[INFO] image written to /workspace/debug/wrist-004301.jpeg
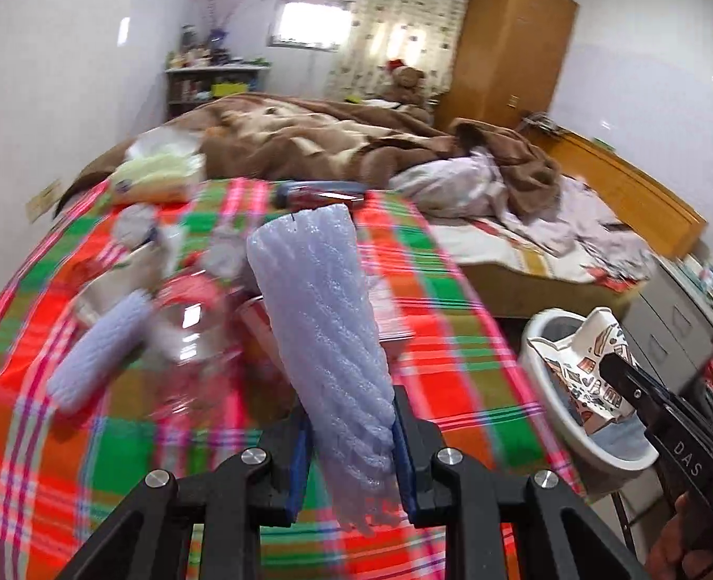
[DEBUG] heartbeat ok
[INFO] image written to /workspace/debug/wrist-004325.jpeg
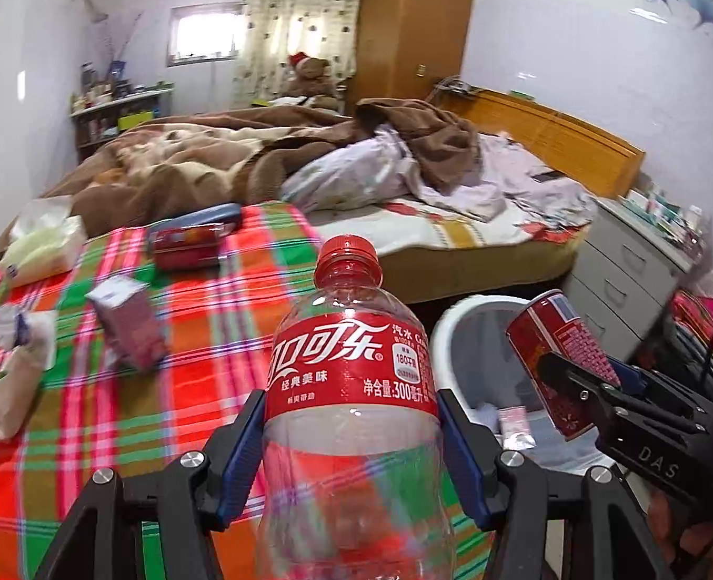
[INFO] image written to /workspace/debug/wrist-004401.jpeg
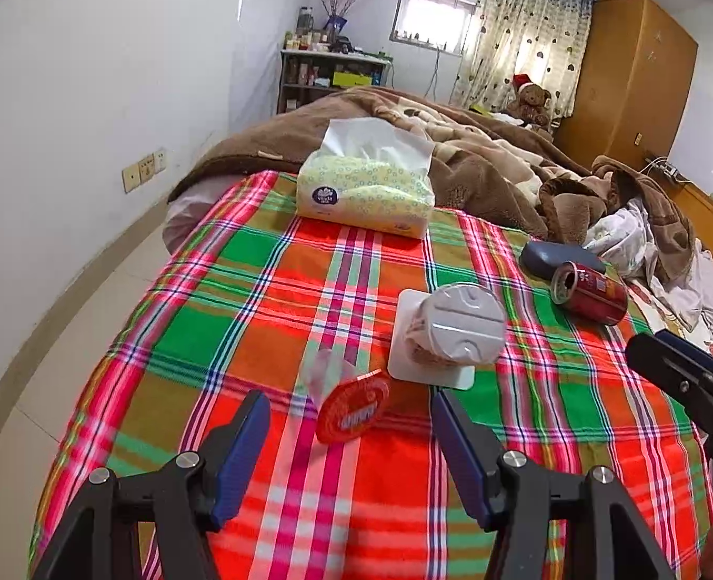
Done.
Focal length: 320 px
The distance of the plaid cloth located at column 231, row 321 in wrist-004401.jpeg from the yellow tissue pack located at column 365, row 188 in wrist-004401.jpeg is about 17.9 cm.
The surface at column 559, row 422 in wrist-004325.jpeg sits 14.6 cm from the camera.
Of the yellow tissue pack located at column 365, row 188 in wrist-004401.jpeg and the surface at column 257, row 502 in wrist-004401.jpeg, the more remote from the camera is the yellow tissue pack located at column 365, row 188 in wrist-004401.jpeg.
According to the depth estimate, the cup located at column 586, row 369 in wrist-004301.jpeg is 17.0 cm from the camera.
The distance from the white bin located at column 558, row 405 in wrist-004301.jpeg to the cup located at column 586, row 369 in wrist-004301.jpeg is 10.0 cm.
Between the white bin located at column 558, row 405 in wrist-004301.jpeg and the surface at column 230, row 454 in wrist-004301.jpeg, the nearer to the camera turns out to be the surface at column 230, row 454 in wrist-004301.jpeg.
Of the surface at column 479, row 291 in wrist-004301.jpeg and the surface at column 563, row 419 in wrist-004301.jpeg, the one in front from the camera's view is the surface at column 563, row 419 in wrist-004301.jpeg.
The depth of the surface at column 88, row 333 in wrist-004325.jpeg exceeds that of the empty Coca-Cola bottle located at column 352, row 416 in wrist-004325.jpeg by 16.3 cm.
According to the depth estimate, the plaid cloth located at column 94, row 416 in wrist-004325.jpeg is 18.3 cm from the camera.
